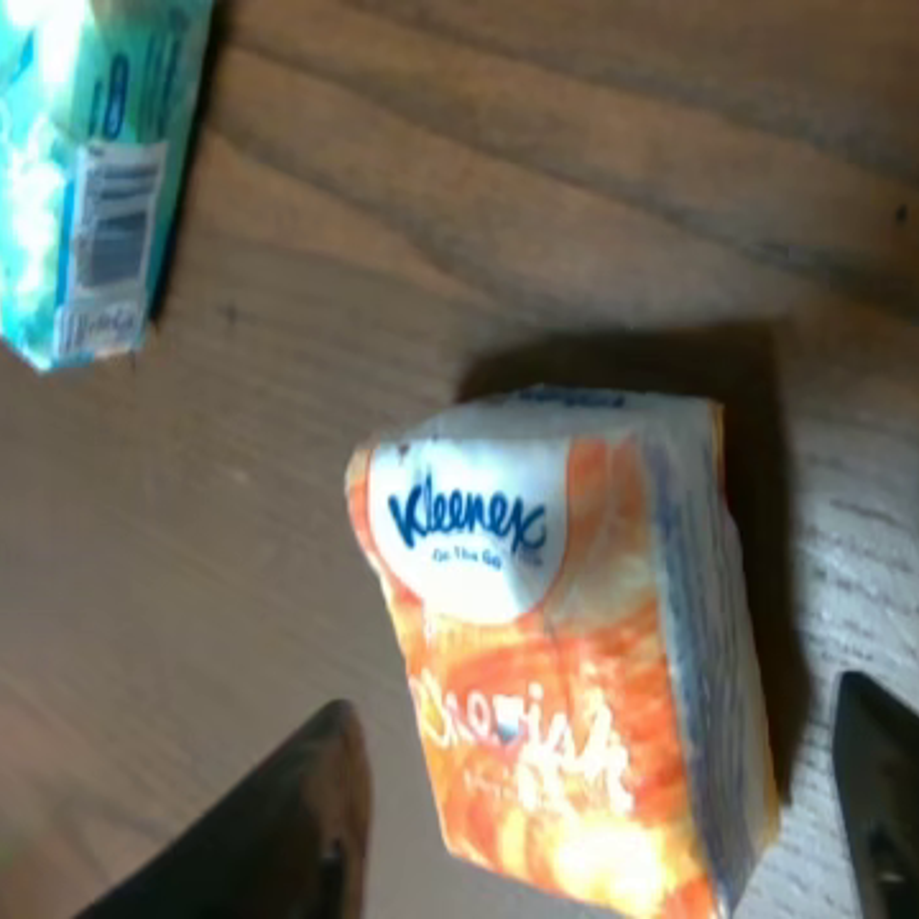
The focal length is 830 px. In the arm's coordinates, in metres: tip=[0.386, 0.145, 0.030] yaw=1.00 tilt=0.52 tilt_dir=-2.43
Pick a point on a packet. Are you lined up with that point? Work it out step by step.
Packet: at (547, 537)
Spot straight below the gripper: (619, 710)
Gap right in the picture: about -0.010 m
Gap up in the picture: about 0.022 m
Picture right, in the arm's axes = (cos(yaw), sin(yaw)) = (cos(1.00), sin(1.00)) = (0.540, 0.841)
Picture up, in the arm's axes = (-sin(yaw), cos(yaw)) = (-0.841, 0.540)
Move = gap right * picture right + gap up * picture up = -0.010 * (0.540, 0.841) + 0.022 * (-0.841, 0.540) = (-0.024, 0.003) m
New position = tip + move = (0.386, 0.145) + (-0.024, 0.003) = (0.362, 0.148) m
Length of the move = sqrt((-0.024)^2 + 0.003^2) = 0.024 m
Lined up (within 0.02 m)? 0.024 >= 0.02, so no
